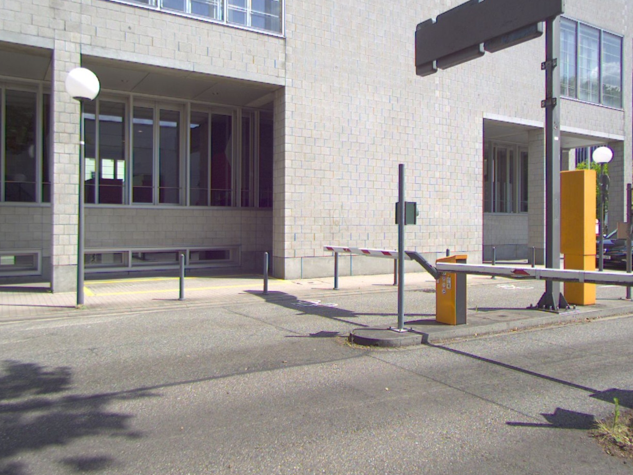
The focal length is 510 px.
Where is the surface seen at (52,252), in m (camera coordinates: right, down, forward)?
(-5.34, 0.29, 9.90)

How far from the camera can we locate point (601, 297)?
933cm

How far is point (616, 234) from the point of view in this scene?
9.90m

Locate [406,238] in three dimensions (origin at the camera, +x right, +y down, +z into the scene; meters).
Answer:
(2.66, 0.01, 15.27)

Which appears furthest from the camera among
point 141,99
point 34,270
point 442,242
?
point 442,242

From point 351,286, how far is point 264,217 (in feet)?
16.4

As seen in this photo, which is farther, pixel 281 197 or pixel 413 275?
pixel 413 275

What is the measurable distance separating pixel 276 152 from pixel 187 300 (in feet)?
16.9

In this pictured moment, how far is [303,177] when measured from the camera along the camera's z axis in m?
13.2

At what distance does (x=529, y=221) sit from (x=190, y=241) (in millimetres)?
12563

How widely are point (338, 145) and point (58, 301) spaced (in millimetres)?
8056

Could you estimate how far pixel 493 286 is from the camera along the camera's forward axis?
39.5 feet

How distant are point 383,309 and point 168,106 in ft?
29.7

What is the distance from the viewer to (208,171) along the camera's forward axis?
1750 cm

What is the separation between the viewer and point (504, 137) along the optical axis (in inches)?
856

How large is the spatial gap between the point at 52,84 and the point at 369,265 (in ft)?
29.8

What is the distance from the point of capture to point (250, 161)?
15.7 metres

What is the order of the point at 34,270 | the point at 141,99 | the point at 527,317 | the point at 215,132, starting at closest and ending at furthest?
the point at 527,317 → the point at 34,270 → the point at 141,99 → the point at 215,132

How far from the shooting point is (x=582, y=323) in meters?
7.65

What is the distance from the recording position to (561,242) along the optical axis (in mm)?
9161

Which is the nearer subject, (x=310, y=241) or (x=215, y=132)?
(x=310, y=241)

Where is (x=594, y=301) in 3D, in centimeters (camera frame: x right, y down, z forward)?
(463, 102, 883)

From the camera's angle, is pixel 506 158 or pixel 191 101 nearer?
pixel 191 101
